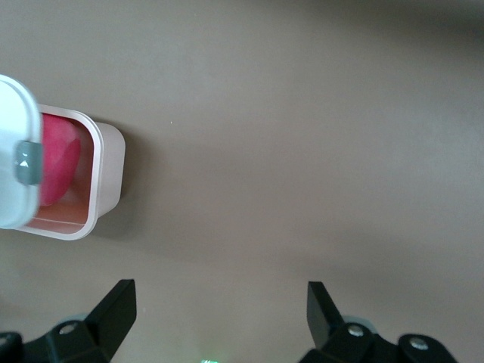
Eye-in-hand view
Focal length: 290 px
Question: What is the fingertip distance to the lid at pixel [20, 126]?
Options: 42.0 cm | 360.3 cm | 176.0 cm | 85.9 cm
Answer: 42.0 cm

